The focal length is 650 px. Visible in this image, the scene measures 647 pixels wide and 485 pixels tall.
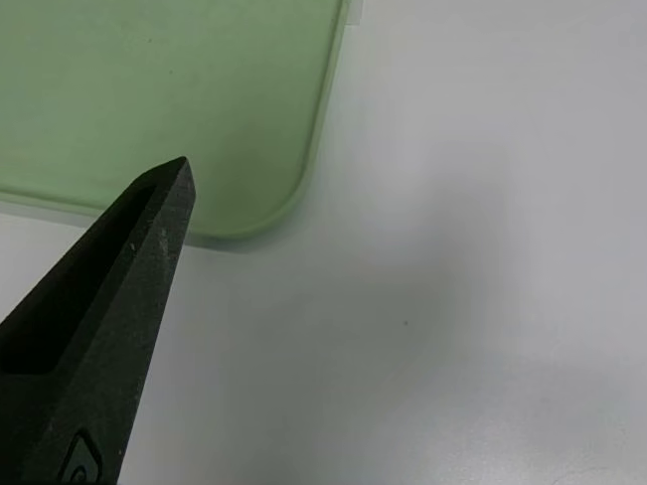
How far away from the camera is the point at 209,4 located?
0.972 ft

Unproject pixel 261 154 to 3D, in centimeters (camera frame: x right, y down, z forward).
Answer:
(-2.6, -3.8, 27.7)

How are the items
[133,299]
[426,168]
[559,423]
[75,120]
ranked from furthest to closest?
[75,120]
[426,168]
[559,423]
[133,299]

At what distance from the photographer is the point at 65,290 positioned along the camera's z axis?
3.54 inches

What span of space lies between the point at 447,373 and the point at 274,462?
0.074 meters

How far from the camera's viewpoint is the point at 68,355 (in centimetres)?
7.9

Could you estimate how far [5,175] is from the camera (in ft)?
0.942

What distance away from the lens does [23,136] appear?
0.953 ft

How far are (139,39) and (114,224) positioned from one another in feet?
0.714

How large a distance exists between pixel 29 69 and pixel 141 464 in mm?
179

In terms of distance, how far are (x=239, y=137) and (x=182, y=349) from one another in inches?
3.58

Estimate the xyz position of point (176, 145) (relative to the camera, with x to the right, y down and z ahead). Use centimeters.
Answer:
(-6.3, -4.2, 28.2)

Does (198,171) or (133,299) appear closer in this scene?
(133,299)

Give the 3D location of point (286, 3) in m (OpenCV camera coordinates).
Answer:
(-0.017, -0.110, 0.292)

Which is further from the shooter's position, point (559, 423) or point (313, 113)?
point (313, 113)

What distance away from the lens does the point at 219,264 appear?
0.270 m

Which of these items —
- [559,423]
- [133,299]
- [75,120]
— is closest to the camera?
[133,299]

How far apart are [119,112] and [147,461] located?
0.477 ft

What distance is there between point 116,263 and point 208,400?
0.573 feet

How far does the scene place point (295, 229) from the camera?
270 millimetres

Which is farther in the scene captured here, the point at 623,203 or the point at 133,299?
the point at 623,203

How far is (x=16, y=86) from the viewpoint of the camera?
29.6 cm

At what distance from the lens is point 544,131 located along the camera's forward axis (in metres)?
0.268
